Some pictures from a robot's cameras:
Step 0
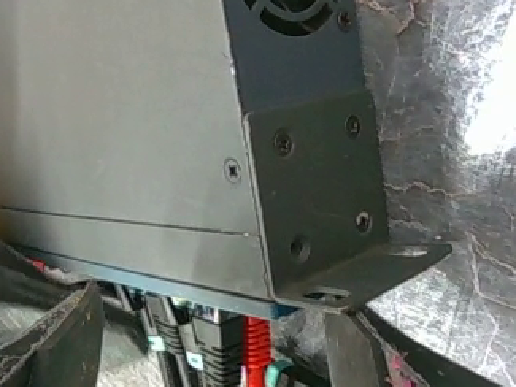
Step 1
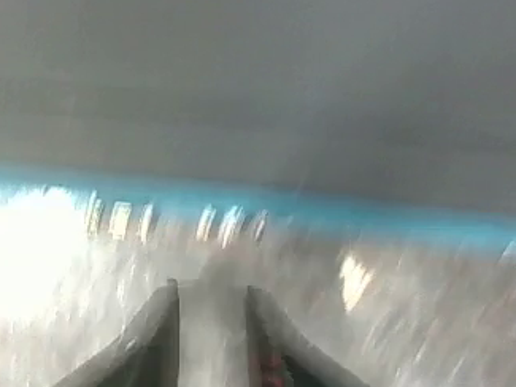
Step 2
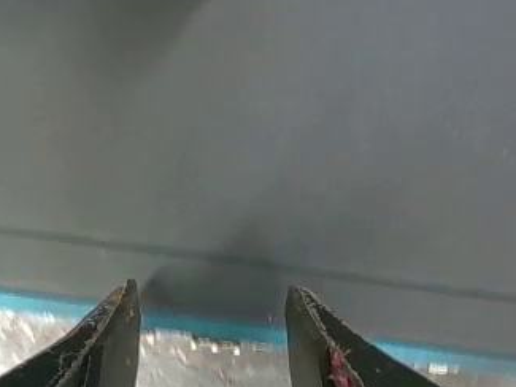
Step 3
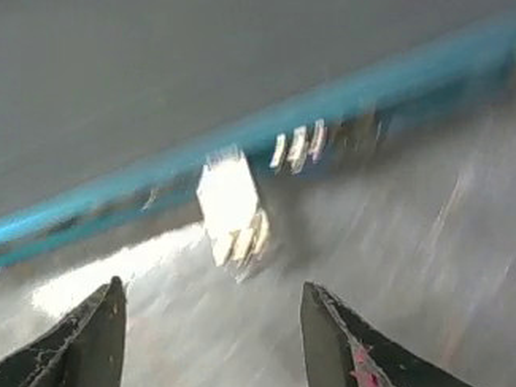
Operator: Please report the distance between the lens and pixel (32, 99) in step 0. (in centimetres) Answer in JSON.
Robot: {"result_cm": 20.0}
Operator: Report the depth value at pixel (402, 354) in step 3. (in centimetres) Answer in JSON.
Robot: {"result_cm": 10.3}
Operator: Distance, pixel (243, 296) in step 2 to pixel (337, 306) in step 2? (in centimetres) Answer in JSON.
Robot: {"result_cm": 2.5}
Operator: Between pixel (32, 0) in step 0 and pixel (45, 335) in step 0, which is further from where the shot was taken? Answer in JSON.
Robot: {"result": "pixel (32, 0) in step 0"}
